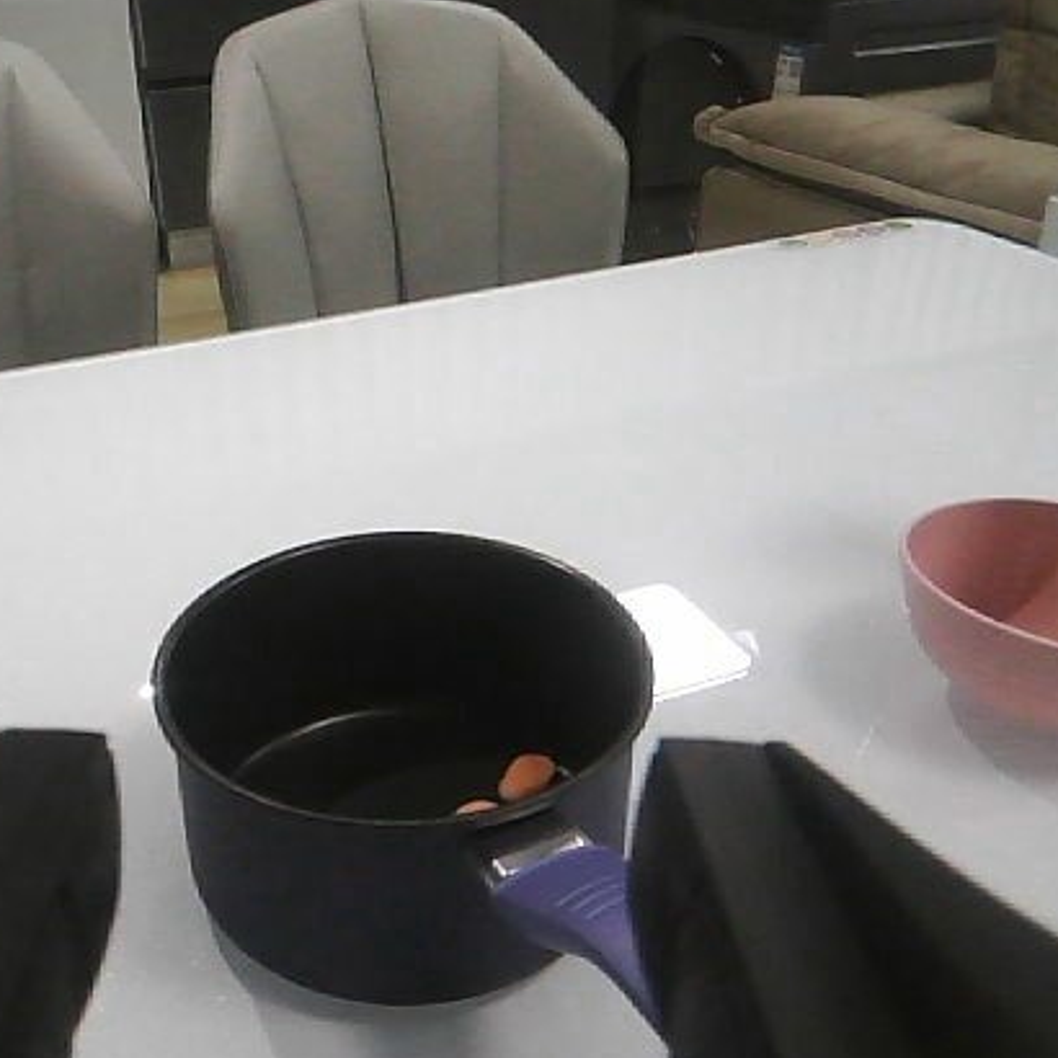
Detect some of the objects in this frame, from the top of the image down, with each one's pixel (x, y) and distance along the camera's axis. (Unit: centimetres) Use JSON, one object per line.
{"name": "black pot", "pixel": [349, 723], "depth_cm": 52.6}
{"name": "dark blue object", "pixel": [574, 901], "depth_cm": 33.0}

